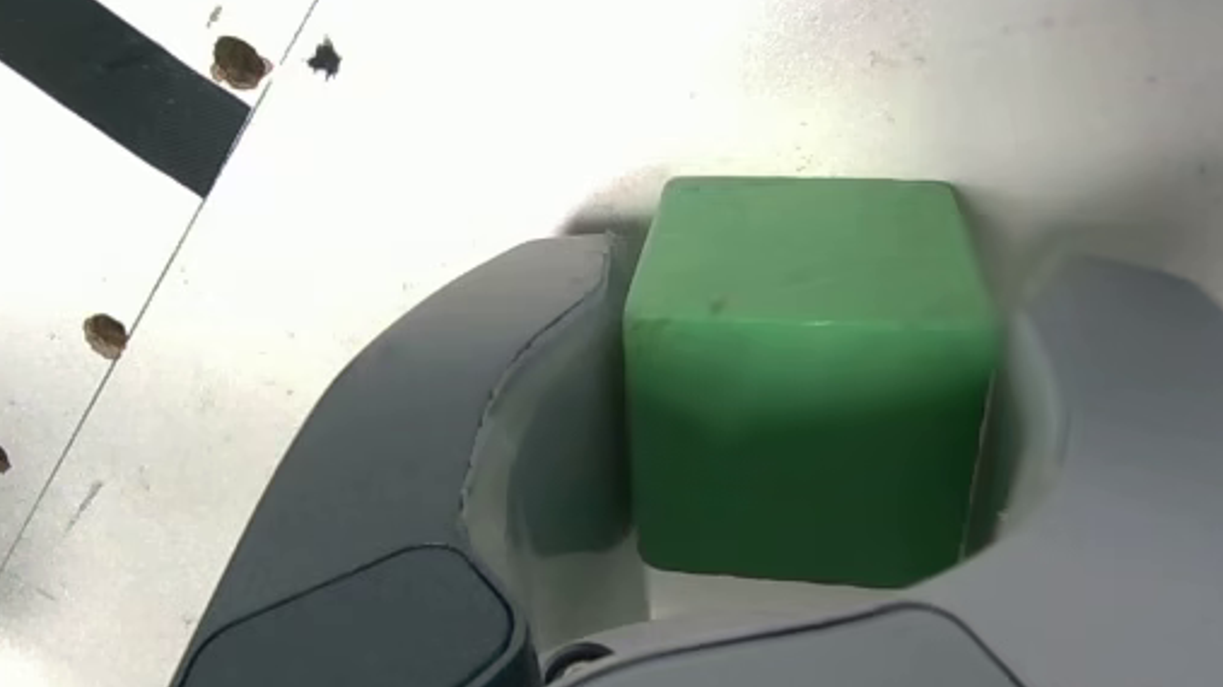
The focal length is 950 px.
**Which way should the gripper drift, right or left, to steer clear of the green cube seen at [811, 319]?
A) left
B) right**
A

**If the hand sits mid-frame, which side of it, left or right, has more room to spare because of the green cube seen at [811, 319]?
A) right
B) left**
B

